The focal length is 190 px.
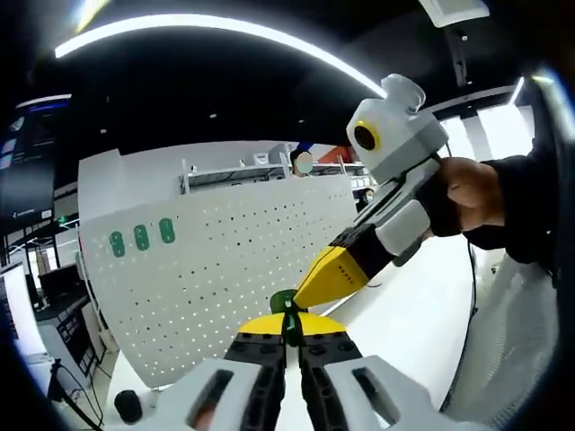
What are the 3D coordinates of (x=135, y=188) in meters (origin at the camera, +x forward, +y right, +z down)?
(2.036, -2.223, -0.504)

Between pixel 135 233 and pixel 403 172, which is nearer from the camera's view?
pixel 403 172

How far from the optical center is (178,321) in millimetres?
274

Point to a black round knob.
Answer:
(128, 406)

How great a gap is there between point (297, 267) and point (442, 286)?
0.41m

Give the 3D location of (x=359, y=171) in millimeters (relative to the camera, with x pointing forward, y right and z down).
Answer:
(4767, 1902, -1382)

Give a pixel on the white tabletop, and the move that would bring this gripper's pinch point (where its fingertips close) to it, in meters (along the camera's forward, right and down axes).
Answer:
(422, 315), offset (0.186, 0.301, 0.157)

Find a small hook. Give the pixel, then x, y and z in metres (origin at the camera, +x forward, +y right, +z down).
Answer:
(286, 305), at (0.118, -0.002, 0.055)

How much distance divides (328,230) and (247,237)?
227 millimetres

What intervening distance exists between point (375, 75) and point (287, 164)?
2249 mm

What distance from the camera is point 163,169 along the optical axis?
2332mm

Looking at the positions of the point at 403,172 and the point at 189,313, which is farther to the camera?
the point at 189,313

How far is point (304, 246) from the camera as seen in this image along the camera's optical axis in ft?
1.49

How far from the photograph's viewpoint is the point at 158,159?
2287 millimetres

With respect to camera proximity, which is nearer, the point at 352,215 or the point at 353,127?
the point at 353,127

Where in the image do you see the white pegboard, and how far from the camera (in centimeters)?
(225, 260), 34.3 centimeters

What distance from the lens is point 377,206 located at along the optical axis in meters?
0.14

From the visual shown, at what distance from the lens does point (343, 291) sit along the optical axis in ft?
0.34

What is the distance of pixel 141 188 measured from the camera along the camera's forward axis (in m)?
2.10

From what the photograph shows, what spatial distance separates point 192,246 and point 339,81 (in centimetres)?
319.2

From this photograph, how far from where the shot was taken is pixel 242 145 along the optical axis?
316.9 cm
